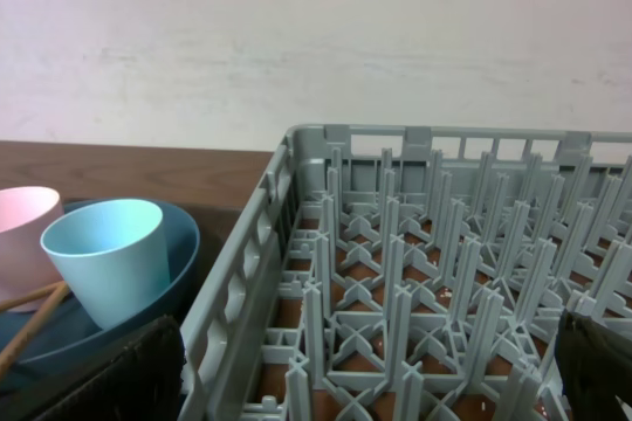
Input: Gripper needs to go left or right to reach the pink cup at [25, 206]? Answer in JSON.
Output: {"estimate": "left"}
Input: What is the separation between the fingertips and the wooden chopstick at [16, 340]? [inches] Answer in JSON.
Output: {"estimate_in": 9.6}
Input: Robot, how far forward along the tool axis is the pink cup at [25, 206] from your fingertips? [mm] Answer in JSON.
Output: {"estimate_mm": 208}
